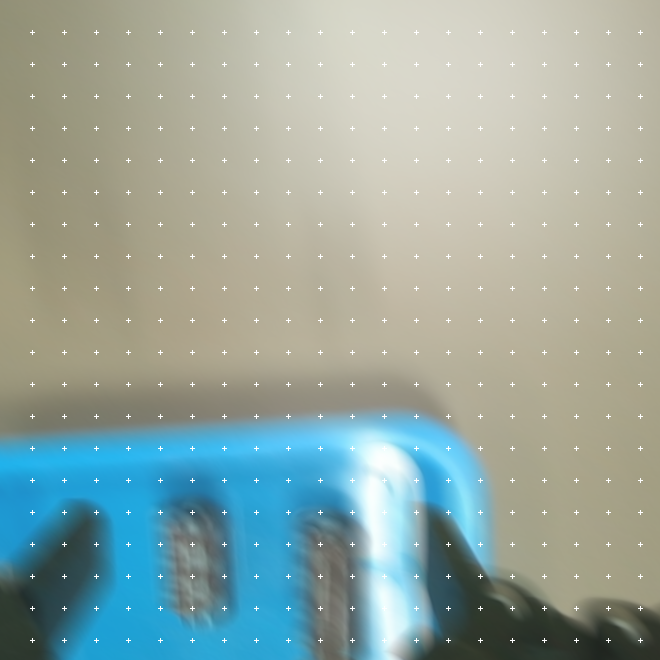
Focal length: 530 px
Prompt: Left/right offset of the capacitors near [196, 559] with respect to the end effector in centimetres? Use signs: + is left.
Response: 3.4

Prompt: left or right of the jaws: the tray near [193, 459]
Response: left

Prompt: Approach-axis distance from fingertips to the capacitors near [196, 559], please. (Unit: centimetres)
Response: 7.1

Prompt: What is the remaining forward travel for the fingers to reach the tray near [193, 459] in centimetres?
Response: 6.9

